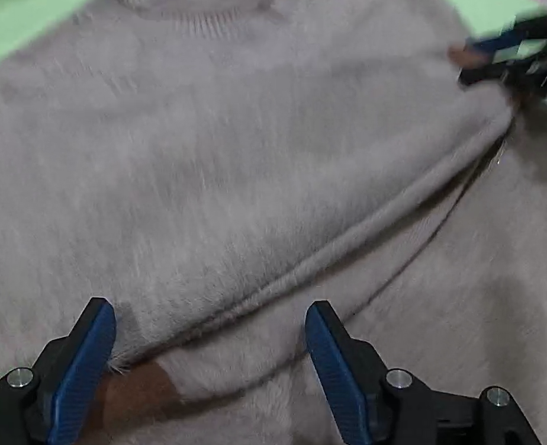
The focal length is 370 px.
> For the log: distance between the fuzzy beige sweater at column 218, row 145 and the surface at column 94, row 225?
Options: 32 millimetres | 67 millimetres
67 millimetres
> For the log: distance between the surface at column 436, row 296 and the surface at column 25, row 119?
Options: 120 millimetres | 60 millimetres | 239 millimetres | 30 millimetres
239 millimetres
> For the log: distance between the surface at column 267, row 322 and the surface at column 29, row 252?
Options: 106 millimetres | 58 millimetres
106 millimetres
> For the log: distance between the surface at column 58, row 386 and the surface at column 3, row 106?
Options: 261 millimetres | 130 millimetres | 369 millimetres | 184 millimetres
184 millimetres
